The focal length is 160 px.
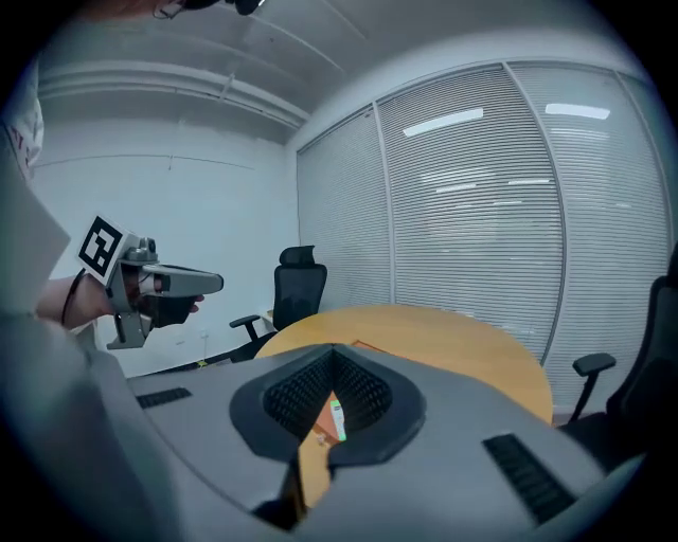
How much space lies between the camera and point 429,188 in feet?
2.94

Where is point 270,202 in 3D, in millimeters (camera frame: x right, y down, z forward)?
(-817, -775, 1744)

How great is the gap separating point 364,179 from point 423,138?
540 mm

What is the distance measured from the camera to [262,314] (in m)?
1.72

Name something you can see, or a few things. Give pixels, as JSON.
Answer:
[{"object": "package", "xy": [337, 418]}]

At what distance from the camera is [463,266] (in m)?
0.82

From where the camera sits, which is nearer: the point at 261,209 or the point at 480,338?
the point at 480,338

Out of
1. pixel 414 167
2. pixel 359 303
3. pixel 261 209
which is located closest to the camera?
pixel 414 167

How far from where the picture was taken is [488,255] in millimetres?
719

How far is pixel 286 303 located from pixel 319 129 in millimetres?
1838

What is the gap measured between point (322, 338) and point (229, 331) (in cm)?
146.9

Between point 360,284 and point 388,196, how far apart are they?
73.3cm

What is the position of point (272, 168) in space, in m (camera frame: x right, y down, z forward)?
(-0.830, -1.236, 1.729)

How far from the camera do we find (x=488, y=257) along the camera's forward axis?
28.32 inches

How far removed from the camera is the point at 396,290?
113.1 centimetres

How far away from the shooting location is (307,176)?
1.64 meters

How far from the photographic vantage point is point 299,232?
1802mm

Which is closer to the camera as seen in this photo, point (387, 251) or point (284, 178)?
point (387, 251)
